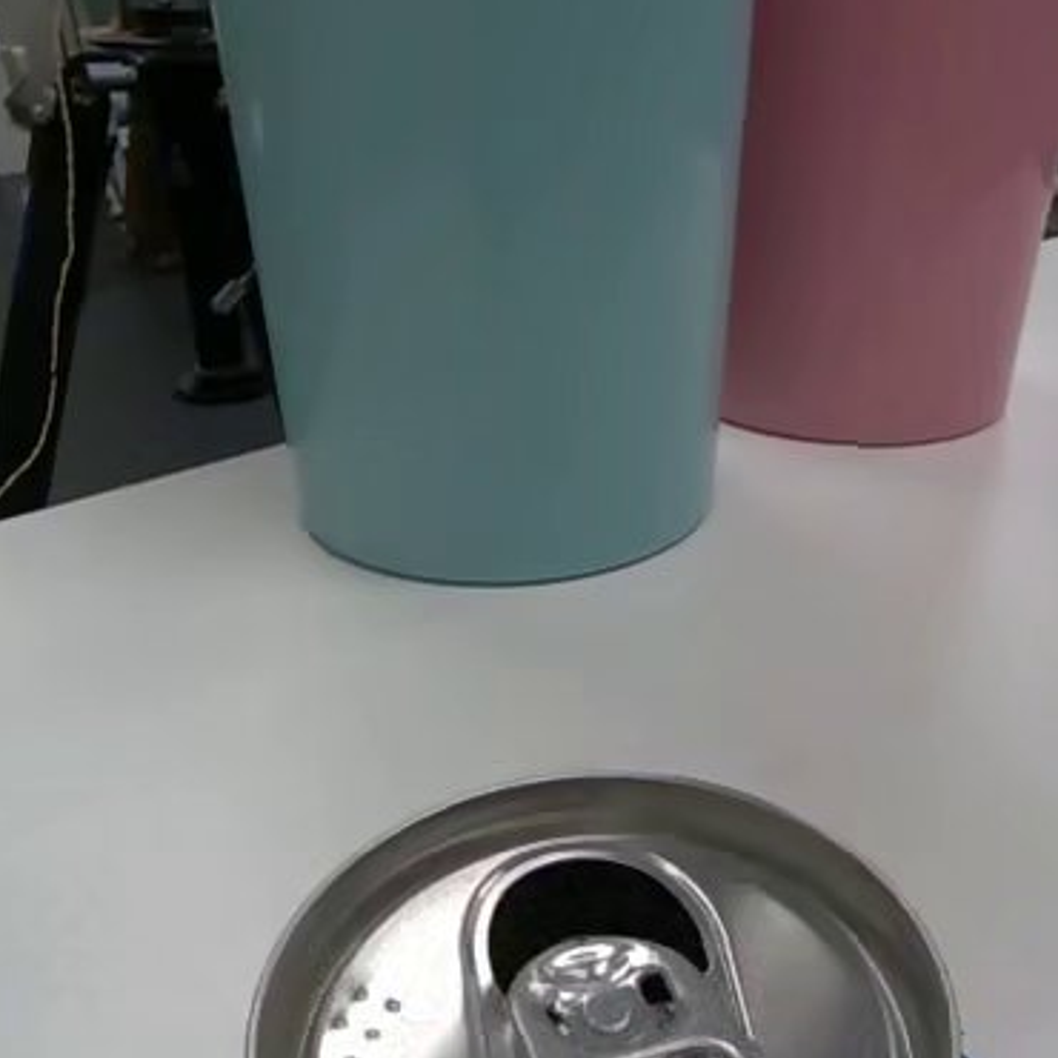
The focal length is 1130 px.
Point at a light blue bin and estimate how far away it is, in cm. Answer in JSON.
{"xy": [487, 92], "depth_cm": 27.1}
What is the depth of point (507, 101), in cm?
27.2
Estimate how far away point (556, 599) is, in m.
0.346
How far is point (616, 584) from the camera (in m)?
0.355
